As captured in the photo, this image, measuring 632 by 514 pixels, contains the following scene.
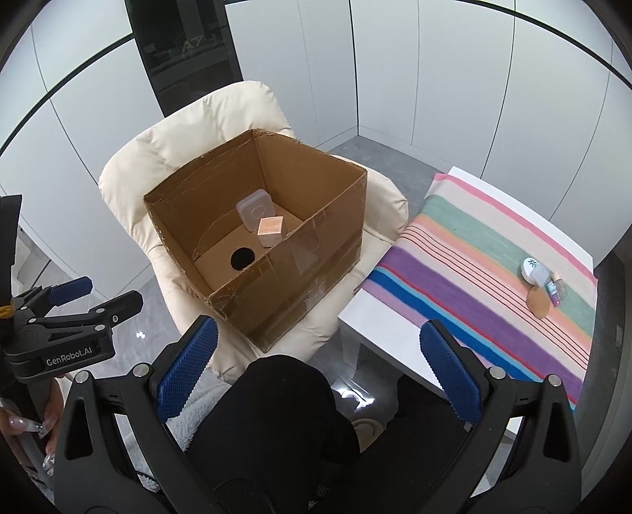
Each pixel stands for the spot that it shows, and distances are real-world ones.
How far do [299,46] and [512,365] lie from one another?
55.16 inches

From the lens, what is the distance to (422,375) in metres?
0.314

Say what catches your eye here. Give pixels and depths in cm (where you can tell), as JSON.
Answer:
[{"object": "striped cloth", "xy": [474, 277], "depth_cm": 39.5}, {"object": "white table", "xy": [379, 332], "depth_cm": 36.6}, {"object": "open cardboard box", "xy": [277, 301], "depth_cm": 32.7}, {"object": "small pink box", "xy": [269, 229], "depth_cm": 50.3}, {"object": "small tube", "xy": [553, 293]}, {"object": "translucent plastic case", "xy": [255, 210], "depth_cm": 53.2}]

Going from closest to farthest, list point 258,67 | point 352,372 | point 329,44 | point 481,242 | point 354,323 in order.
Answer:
point 354,323, point 481,242, point 352,372, point 258,67, point 329,44

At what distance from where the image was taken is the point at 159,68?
22.15 inches

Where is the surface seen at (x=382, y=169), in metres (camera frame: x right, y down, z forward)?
(0.377, -0.464, 1.328)

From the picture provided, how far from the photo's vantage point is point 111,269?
33.45 inches

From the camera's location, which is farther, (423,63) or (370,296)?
(423,63)

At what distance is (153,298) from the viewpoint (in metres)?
0.980

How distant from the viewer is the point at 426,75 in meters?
0.915

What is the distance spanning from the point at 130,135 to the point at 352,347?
3.357 ft

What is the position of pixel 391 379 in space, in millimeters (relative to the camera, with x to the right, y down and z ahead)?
(250, 437, 709)

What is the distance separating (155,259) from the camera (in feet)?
1.398

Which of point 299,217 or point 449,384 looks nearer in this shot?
point 449,384

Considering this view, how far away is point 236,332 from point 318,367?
1.547 feet

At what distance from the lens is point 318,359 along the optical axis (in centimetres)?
78.7

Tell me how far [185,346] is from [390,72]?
1486mm

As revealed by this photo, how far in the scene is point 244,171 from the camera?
0.518 m
